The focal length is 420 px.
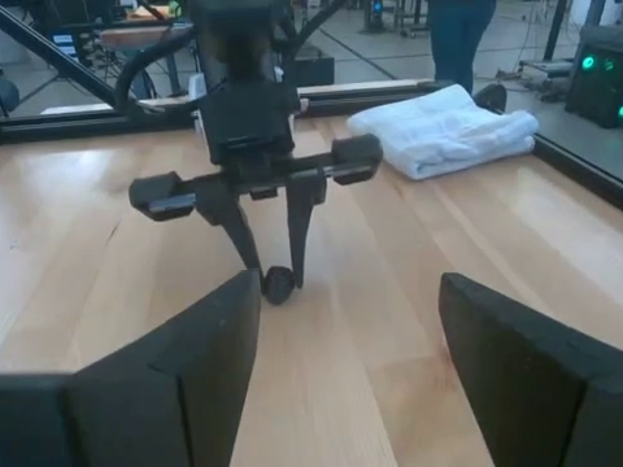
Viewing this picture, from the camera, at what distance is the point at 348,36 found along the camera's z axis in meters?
4.966

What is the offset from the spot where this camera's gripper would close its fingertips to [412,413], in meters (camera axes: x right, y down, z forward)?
(0.044, 0.079, 0.120)

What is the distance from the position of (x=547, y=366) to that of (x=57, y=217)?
0.471 m

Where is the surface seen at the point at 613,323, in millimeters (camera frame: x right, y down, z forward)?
(199, 60, 277)

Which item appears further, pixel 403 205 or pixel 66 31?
pixel 66 31

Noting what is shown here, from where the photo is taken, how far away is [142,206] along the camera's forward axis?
0.955 feet

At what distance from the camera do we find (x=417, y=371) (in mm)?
252

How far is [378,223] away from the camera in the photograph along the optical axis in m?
0.394

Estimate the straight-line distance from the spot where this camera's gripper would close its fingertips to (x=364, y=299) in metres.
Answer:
0.202

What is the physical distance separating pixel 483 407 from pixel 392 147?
41.6 cm

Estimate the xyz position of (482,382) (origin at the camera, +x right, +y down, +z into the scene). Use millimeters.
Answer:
(34, 30, 85)

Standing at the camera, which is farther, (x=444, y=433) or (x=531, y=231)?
(x=531, y=231)

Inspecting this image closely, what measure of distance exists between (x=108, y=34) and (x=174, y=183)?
158.3cm

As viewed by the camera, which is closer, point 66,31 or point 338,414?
point 338,414

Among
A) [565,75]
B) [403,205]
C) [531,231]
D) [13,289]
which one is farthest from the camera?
[565,75]

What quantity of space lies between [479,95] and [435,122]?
17.3 centimetres

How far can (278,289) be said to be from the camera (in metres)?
0.303

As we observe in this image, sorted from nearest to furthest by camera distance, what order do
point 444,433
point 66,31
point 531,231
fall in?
point 444,433 < point 531,231 < point 66,31

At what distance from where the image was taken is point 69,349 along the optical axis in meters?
0.278

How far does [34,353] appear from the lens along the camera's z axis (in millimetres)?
276

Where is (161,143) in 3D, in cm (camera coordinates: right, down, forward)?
(-21.1, -12.7, 59.8)

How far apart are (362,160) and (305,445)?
184mm

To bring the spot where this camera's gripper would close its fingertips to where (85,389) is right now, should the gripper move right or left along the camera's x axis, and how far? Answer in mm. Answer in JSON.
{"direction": "left", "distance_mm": 34}

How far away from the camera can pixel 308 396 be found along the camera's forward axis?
0.240 m

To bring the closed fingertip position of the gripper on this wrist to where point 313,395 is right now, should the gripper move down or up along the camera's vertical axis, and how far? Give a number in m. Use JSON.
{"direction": "down", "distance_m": 0.073}

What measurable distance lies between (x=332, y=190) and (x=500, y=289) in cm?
20.5

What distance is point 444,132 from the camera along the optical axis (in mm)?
485
